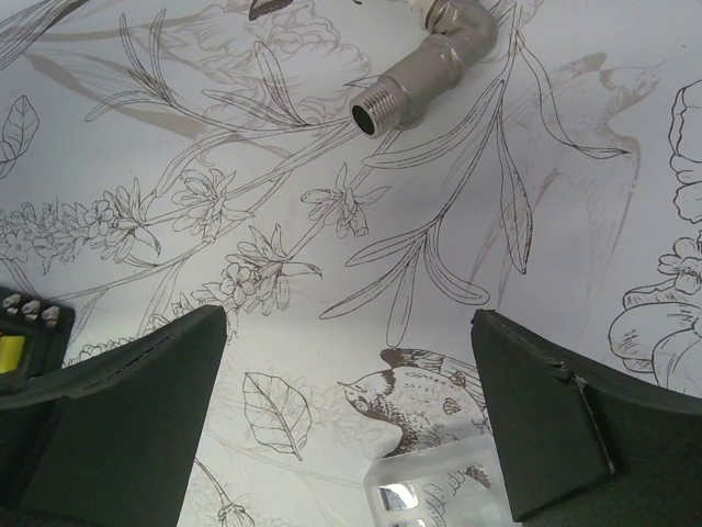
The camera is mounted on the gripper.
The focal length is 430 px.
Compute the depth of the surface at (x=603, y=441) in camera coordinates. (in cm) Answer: 7.3 cm
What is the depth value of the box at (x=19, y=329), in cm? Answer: 23.6 cm
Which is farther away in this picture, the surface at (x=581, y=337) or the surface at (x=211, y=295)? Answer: the surface at (x=211, y=295)
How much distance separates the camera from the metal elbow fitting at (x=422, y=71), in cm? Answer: 18.5 cm
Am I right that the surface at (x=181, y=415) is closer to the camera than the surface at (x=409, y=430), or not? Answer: yes
